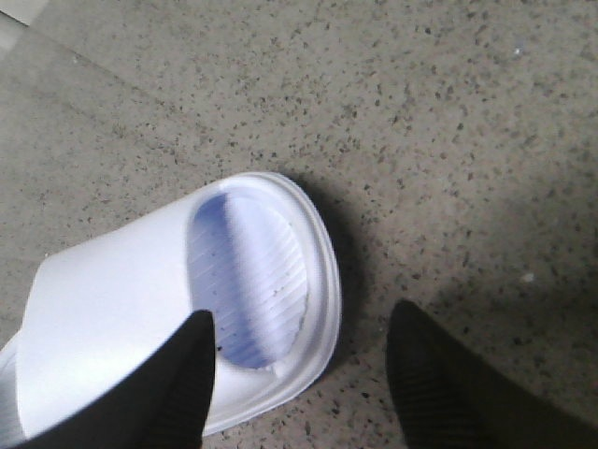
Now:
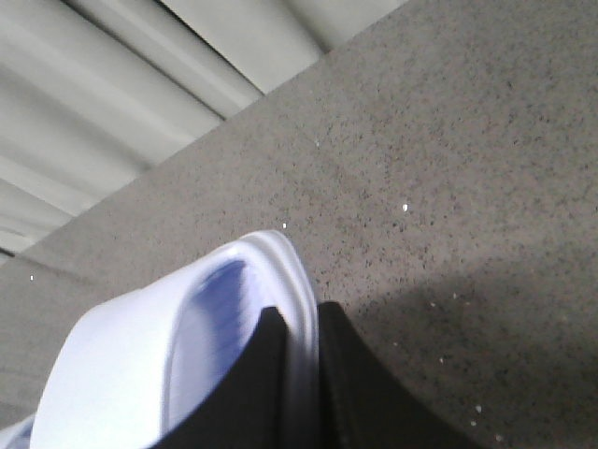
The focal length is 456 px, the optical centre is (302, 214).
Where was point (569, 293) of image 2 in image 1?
[304, 131]
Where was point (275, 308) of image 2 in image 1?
moved
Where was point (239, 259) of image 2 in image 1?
moved
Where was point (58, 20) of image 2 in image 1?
out of view
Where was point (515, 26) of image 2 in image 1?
out of view
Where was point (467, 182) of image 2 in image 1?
[209, 47]
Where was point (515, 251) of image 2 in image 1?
[255, 105]
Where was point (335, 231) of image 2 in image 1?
[93, 155]
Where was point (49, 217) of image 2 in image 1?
out of view
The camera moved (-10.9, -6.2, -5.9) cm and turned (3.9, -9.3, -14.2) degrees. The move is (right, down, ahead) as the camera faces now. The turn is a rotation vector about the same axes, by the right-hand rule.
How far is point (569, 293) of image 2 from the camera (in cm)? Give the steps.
Match in image 1: (304, 131)
Lens distortion: small
Corrected for the turn = (304, 131) rotated by (-3.9, 9.3, 14.2) degrees = (394, 174)
Disparity in x = 394 - 569 = -175 px
Pixels from centre = 394 - 302 = 92 px
Depth = (focal length · move right - pixels from centre · move ahead) / disparity = (456 · (-10.9) - 92 · (-5.9)) / (-175) = (-4970.4 - (-542.8)) / (-175) = -4427.6 / (-175) = 25.3 cm
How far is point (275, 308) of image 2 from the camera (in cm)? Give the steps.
Match in image 1: it moved, so can't triangulate
Depth ≈ 11.0 cm
